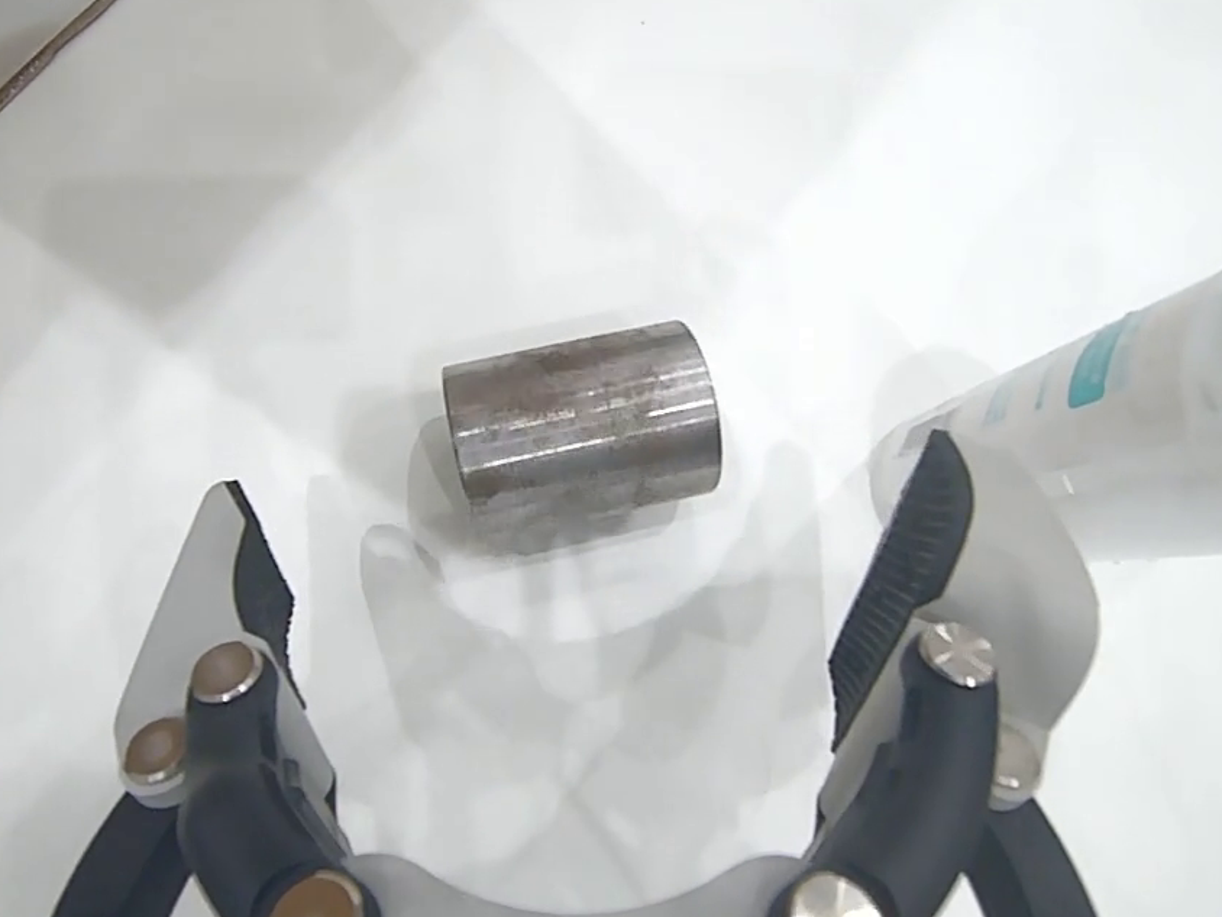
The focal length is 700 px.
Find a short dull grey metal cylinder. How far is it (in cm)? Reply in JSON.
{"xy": [585, 446], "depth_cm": 11.0}
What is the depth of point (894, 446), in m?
0.16
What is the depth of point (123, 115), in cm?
17.1
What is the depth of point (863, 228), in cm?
17.7
